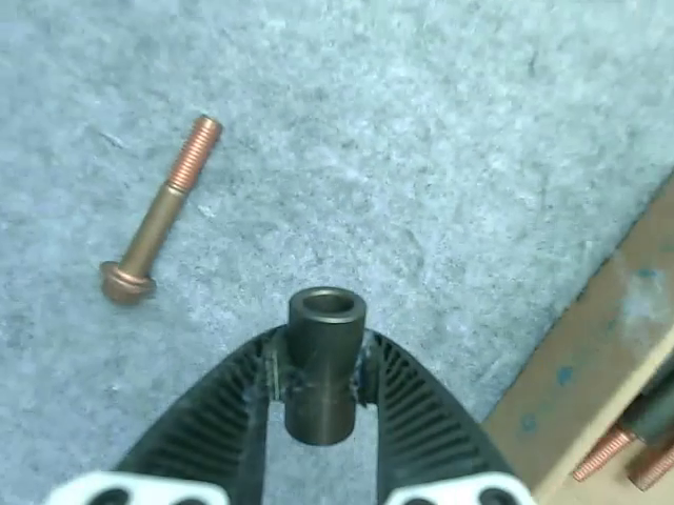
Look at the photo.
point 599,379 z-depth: 6.1 inches
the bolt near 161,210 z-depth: 6.8 inches
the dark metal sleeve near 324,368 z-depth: 4.5 inches
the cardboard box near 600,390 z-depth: 6.0 inches
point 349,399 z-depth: 4.7 inches
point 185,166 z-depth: 6.7 inches
